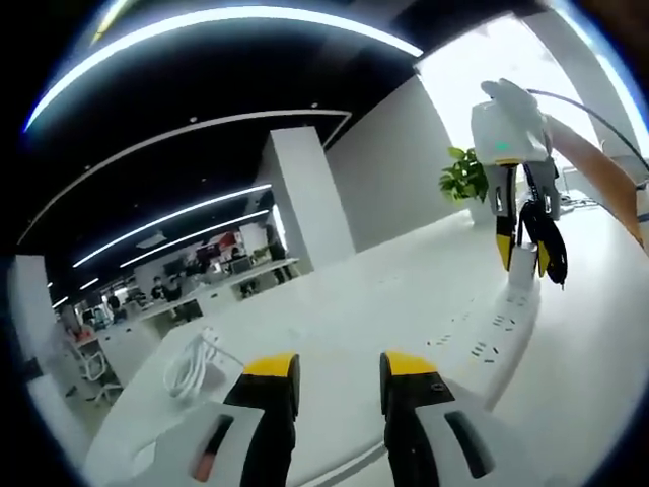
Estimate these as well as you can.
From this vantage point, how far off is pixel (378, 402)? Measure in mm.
I'd say 155 millimeters.
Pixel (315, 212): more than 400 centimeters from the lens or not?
No.
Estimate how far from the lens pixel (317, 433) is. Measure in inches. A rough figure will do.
Roughly 5 inches from the viewpoint.
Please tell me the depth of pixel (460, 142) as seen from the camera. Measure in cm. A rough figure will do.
That's 187 centimeters.
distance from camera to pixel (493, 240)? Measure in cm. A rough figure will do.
I'd estimate 48 centimeters.
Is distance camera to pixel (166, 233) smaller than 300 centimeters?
No.
